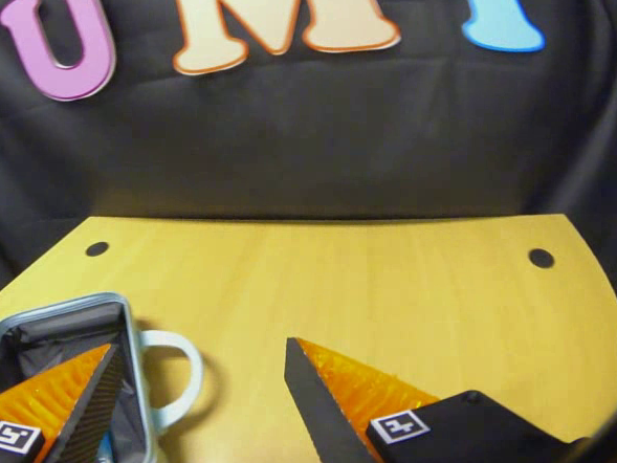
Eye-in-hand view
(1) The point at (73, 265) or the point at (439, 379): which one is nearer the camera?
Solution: The point at (439, 379).
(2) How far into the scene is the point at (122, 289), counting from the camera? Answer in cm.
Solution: 47.8 cm.
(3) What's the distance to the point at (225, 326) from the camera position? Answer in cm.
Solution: 42.7 cm.
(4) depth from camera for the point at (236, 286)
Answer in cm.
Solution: 49.6 cm.
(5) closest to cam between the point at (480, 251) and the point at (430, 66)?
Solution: The point at (430, 66).
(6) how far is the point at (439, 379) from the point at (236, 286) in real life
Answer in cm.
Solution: 33.2 cm.
